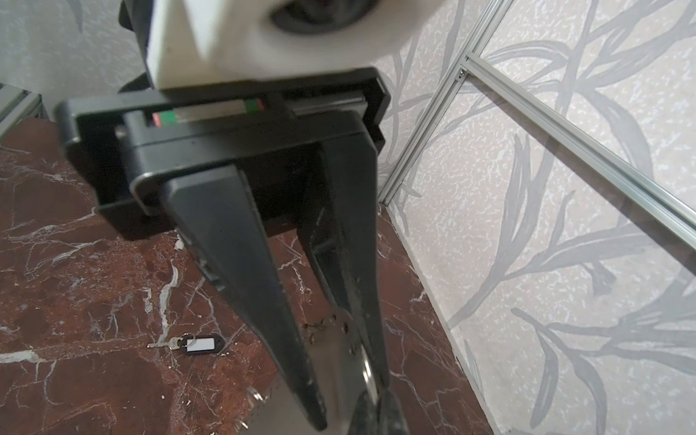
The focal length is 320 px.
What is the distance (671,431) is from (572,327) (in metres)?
0.144

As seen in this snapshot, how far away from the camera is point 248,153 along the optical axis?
0.096 metres

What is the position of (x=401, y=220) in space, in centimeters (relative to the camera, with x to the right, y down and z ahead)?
(14.9, 1.0, 85.5)

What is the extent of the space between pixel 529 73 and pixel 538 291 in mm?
383

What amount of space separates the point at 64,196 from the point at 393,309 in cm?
53.0

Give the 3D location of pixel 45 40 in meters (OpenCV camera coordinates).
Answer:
(-0.481, -0.267, 0.557)

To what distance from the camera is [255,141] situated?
0.324 ft

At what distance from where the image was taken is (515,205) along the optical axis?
567mm

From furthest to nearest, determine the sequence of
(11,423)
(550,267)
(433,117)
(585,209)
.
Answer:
(433,117) > (550,267) > (585,209) > (11,423)

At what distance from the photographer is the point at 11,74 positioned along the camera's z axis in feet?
1.893

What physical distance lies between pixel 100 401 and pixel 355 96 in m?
0.381

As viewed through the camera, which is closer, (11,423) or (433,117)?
(11,423)

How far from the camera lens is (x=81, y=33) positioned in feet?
1.844

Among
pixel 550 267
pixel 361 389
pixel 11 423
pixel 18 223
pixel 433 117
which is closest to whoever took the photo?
pixel 361 389

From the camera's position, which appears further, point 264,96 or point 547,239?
point 547,239

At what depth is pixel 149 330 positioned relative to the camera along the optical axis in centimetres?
39.3

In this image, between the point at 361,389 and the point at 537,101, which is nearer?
the point at 361,389

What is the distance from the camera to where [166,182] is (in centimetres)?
8.9

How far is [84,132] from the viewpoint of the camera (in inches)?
3.52

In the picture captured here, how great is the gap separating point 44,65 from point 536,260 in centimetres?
88.4

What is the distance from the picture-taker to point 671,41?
1.318 ft

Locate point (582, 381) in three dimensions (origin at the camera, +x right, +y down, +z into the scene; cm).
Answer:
(34.2, 22.4, 42.7)

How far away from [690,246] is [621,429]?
0.238 metres
